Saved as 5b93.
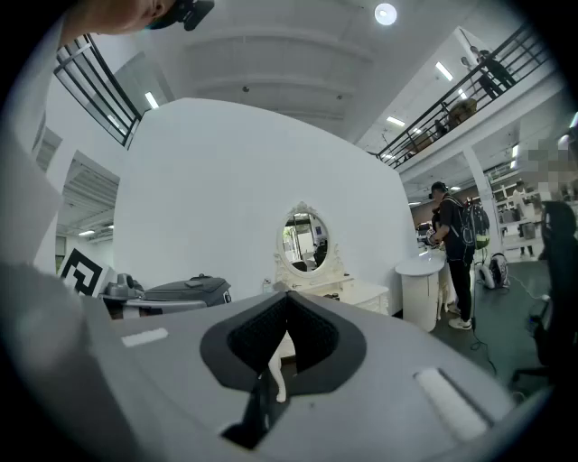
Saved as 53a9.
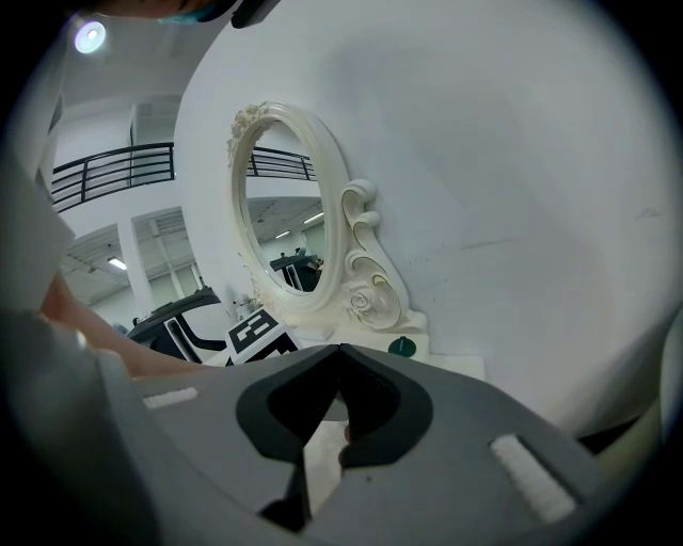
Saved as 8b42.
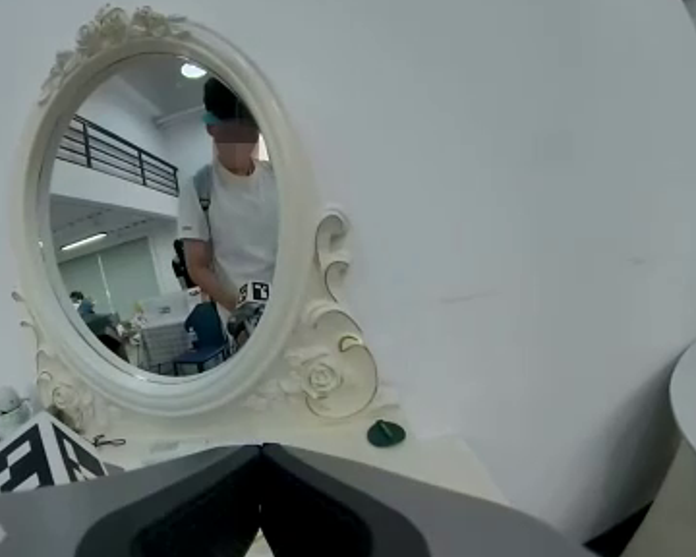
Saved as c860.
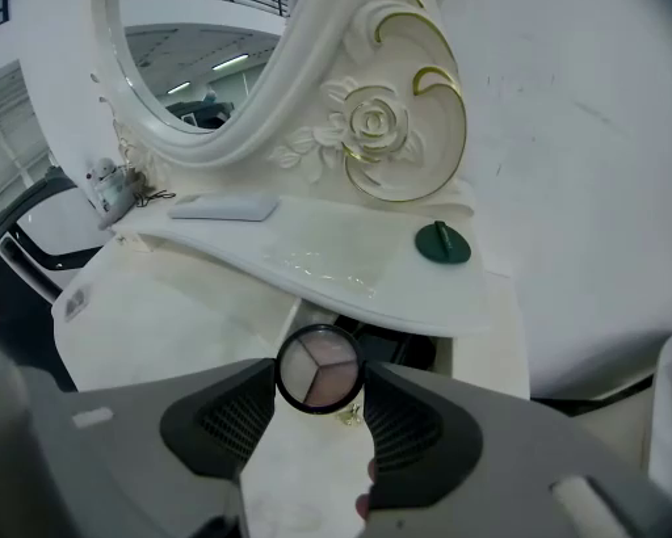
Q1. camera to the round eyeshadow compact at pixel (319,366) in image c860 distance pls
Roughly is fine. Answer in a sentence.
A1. That's 0.1 metres.

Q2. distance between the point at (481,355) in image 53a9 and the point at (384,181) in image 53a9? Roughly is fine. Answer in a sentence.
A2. The distance is about 0.4 metres.

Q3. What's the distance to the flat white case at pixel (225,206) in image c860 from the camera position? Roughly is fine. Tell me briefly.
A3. Approximately 0.2 metres.

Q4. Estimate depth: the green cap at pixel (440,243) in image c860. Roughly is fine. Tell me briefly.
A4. Estimated at 0.2 metres.

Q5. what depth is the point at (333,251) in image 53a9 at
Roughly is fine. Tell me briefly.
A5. Around 0.3 metres.

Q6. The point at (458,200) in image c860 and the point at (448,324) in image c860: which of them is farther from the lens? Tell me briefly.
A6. The point at (458,200) in image c860, I'd say.

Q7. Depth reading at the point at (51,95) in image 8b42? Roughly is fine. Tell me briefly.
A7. About 0.3 metres from the camera.

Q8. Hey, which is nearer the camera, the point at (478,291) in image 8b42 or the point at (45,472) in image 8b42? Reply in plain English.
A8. The point at (45,472) in image 8b42, by the look of it.

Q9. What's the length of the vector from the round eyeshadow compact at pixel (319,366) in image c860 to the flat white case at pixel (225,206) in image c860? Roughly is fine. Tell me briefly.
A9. Best guess: 0.2 metres.

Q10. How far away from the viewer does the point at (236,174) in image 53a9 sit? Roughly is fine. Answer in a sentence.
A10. It's roughly 0.5 metres from the lens.

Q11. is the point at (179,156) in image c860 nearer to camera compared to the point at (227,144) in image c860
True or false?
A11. false

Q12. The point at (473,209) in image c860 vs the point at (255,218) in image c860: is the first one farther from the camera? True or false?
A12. false

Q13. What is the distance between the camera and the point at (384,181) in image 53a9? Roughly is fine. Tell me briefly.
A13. Looks like 0.3 metres.

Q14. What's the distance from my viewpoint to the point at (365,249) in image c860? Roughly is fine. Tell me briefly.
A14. Close to 0.2 metres.

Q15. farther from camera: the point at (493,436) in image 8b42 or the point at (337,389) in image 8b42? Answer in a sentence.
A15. The more distant is the point at (493,436) in image 8b42.

